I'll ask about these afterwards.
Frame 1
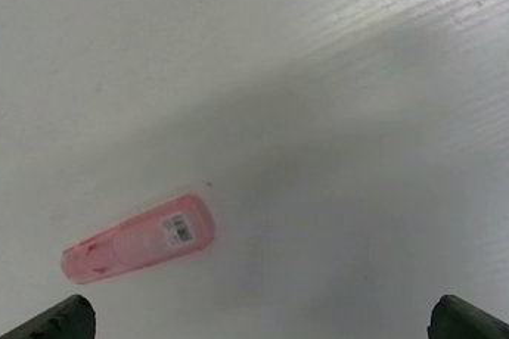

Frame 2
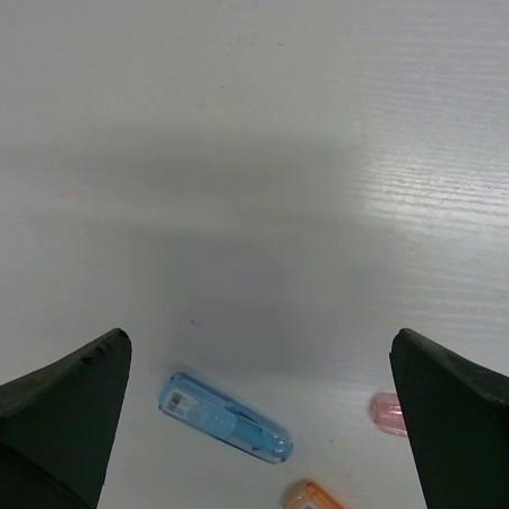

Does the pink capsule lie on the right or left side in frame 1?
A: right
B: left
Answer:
B
